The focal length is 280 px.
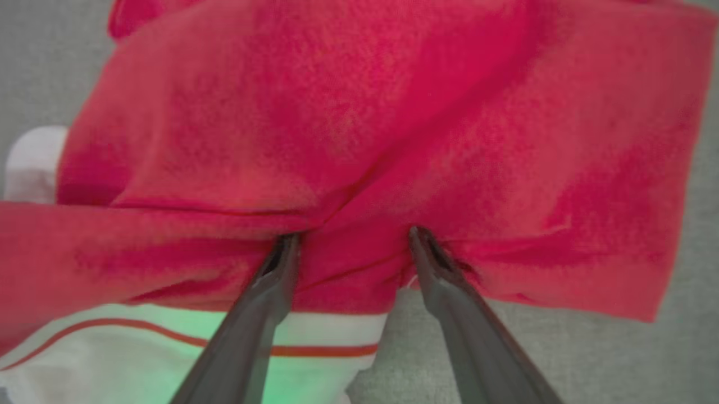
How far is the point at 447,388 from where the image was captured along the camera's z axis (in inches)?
4.67

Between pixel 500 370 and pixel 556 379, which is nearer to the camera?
pixel 500 370

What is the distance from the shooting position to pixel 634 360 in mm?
112

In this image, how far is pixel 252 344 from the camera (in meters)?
0.064

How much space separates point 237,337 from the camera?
0.207 feet

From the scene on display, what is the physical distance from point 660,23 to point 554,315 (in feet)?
0.370

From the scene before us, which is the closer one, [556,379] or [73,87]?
[556,379]

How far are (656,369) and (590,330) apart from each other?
3.4cm

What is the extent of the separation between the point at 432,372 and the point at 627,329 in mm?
87

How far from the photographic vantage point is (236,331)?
0.208 ft

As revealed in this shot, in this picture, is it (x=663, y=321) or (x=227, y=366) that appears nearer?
(x=227, y=366)

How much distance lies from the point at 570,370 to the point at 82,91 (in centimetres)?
30.7

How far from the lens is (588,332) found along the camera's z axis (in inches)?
4.53

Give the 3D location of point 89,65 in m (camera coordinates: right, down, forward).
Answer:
(-0.173, -0.083, 0.170)

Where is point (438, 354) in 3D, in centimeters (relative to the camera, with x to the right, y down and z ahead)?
(3.6, 7.1, 12.1)

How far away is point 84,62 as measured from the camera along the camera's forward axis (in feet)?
0.554

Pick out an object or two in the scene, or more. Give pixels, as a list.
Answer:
- red garment [365,129]

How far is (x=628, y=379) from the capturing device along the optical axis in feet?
0.365
